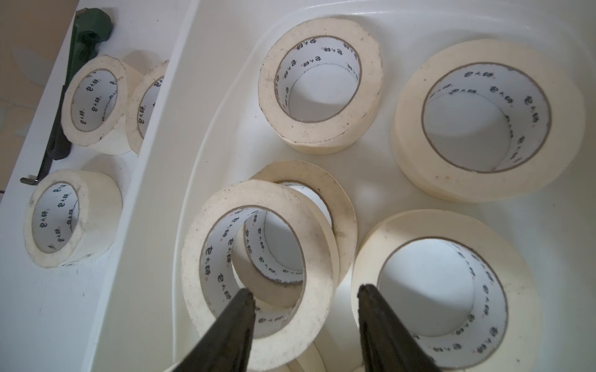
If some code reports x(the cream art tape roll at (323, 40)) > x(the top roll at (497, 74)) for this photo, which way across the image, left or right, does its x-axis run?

Left.

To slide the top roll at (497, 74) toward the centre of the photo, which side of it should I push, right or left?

Right.

